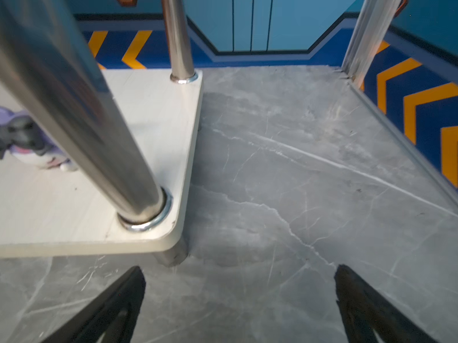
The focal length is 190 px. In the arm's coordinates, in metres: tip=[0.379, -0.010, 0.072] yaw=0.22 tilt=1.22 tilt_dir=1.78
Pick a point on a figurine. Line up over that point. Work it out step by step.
Figurine: at (10, 131)
Spot straight below the gripper: (239, 304)
Offset right in the picture ≈ -0.118 m
Offset up in the picture ≈ 0.051 m
Picture right, in the arm's axes = (cos(yaw), sin(yaw)) = (cos(0.22), sin(0.22)) = (0.976, 0.218)
Picture up, in the arm's axes = (-sin(yaw), cos(yaw)) = (-0.218, 0.976)
Move = offset right × picture right + offset up × picture up = -0.118 × (0.976, 0.218) + 0.051 × (-0.218, 0.976) = (-0.126, 0.024) m
Goal = tip + move = (0.379, -0.010) + (-0.126, 0.024) = (0.253, 0.014) m
Length of the move = √((-0.126)² + 0.024²) = 0.128 m
Lined up before moving (within 0.02 m)? 0.128 ≥ 0.02, so no
